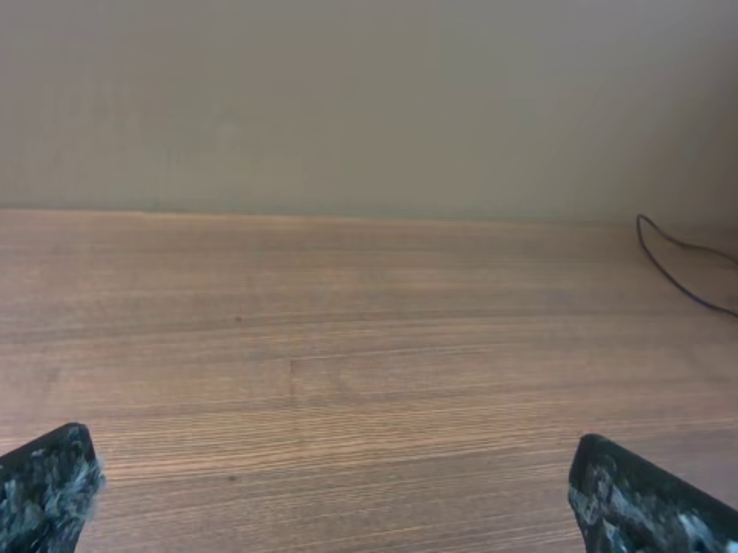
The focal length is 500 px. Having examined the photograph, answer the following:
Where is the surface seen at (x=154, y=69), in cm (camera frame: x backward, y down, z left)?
(-51.0, -21.8, 22.6)

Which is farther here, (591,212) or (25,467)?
(591,212)

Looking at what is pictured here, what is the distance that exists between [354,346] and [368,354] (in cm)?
1.4

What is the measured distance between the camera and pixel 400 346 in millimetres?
422

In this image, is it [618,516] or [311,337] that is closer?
[618,516]

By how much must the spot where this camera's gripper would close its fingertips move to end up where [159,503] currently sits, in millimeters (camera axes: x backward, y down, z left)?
(-168, 89, 108)

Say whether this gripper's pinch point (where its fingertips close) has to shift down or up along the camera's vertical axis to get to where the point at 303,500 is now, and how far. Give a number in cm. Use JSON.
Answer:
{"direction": "down", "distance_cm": 9.3}

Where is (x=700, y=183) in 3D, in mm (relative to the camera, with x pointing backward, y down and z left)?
(-786, -142, -506)

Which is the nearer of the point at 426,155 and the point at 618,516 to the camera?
the point at 618,516

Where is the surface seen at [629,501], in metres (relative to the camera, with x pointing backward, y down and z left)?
(-0.080, 0.036, -0.041)

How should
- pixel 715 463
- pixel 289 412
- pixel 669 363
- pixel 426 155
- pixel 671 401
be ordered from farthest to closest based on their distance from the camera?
pixel 426 155 → pixel 669 363 → pixel 671 401 → pixel 715 463 → pixel 289 412

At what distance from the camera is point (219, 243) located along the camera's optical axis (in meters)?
0.530

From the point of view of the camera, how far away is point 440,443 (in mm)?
335

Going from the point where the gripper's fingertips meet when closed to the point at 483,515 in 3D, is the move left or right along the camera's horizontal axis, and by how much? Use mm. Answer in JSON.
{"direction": "right", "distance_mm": 73}

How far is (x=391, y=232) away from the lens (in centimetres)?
62.1

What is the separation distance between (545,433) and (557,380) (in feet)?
0.229

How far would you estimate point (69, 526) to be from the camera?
3.28 inches

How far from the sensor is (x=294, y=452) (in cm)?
30.8

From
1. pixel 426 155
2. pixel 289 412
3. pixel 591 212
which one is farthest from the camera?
pixel 591 212

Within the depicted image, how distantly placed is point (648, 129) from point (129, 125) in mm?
674

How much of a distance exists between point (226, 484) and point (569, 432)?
0.789 feet

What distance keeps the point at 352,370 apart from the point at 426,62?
38.6cm

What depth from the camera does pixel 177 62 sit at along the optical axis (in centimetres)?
51.2

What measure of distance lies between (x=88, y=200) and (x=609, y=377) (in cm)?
57.2

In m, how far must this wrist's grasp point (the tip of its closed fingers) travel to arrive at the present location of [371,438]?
0.245

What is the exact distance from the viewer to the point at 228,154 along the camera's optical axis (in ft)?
1.891

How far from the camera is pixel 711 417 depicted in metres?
0.405
